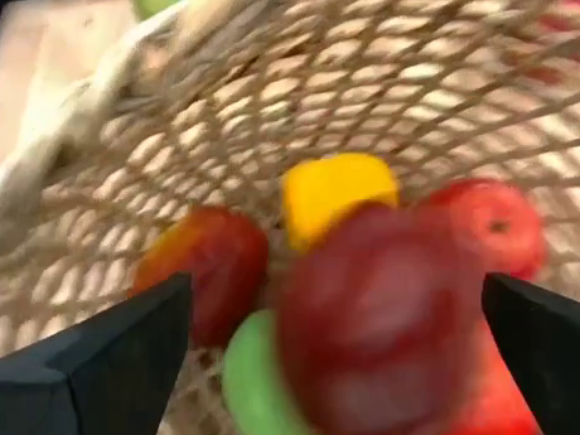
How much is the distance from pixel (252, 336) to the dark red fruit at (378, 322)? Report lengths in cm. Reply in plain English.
Straight-line distance, pixel (252, 336) to the dark red fruit at (378, 322): 7.0 cm.
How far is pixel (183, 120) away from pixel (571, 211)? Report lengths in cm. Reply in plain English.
Taking depth into account, pixel (183, 120) and pixel (571, 211) are 22.6 cm apart.
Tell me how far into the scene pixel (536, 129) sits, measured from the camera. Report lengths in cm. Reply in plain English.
In camera coordinates, pixel (536, 129) has a depth of 22.4 cm.
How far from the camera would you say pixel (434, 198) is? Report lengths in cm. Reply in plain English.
Pixel (434, 198) lies at roughly 22.4 cm from the camera.
